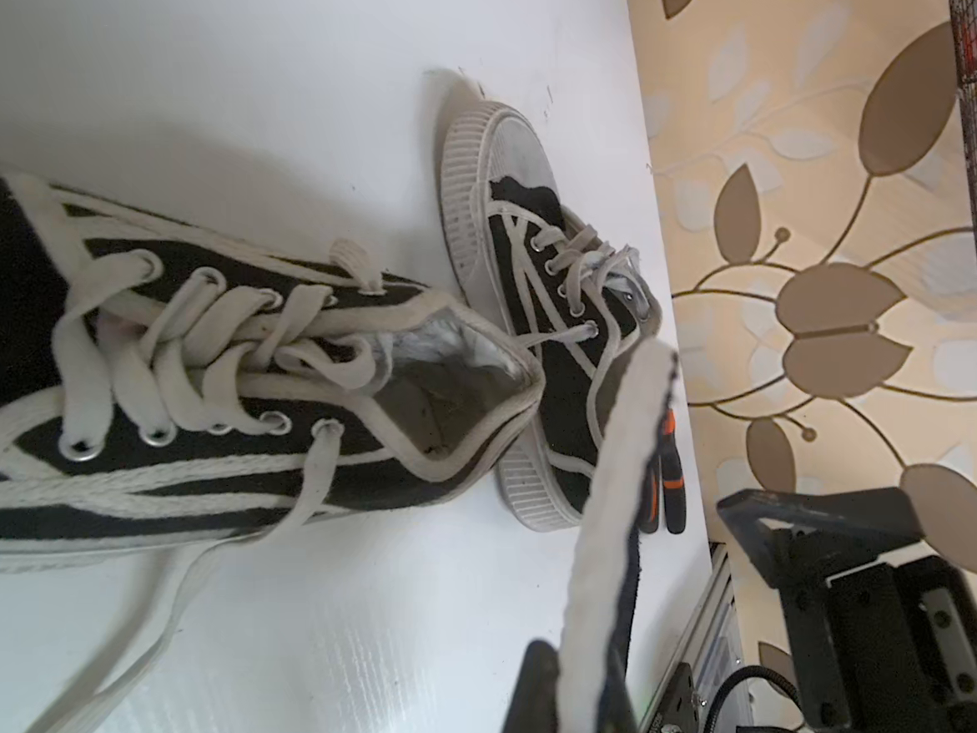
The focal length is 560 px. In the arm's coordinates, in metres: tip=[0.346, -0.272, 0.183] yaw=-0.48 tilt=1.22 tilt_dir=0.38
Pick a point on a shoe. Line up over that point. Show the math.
Shoe: at (207, 374)
Where the gripper would land: (107, 620)
Gap right in the picture ≈ -0.018 m (measured in the arm's xy plane; from this camera angle, the point appears right of the landing spot)
Gap up in the picture ≈ 0.058 m
Picture right, in the arm's axes = (cos(yaw), sin(yaw)) = (cos(-0.48), sin(-0.48)) = (0.887, -0.462)
Picture up, in the arm's axes = (-sin(yaw), cos(yaw)) = (0.462, 0.887)
Move = gap right × picture right + gap up × picture up = -0.018 × (0.887, -0.462) + 0.058 × (0.462, 0.887) = (0.011, 0.060) m
New position = tip + move = (0.346, -0.272) + (0.011, 0.060) = (0.357, -0.212) m
Distance to move = √(0.011² + 0.060²) = 0.061 m
Lined up before moving (within 0.02 m)? 0.061 ≥ 0.02, so no
